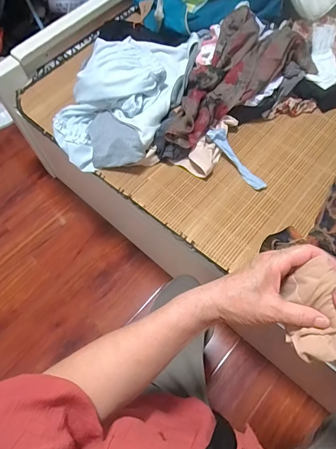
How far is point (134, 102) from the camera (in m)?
0.78
